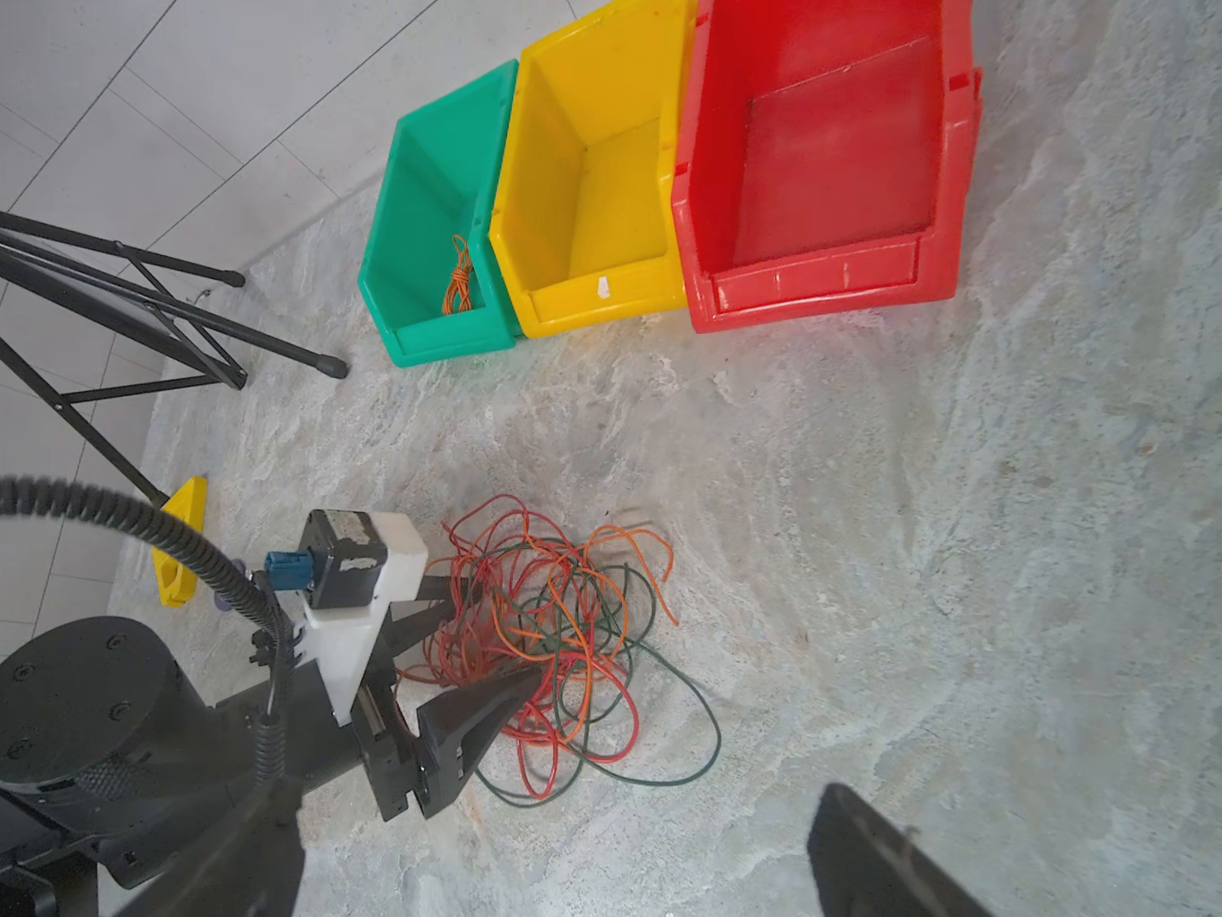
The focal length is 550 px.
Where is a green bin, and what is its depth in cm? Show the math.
Position in the image: (384, 257)
Edge pixels: (438, 100), (441, 360)
Size in the image = √((441 − 438)² + (360 − 100)²) = 260 px
True size ≈ 19.2 cm
Depth = focal length × true size / size in the image = 550 × 19.2 / 260 = 40.6 cm
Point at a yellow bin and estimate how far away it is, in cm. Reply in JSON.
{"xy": [604, 302], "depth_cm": 34.5}
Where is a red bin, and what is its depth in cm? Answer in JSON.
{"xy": [806, 289], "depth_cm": 27.8}
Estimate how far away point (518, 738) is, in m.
0.336
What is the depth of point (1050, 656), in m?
0.221
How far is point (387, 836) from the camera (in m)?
0.372
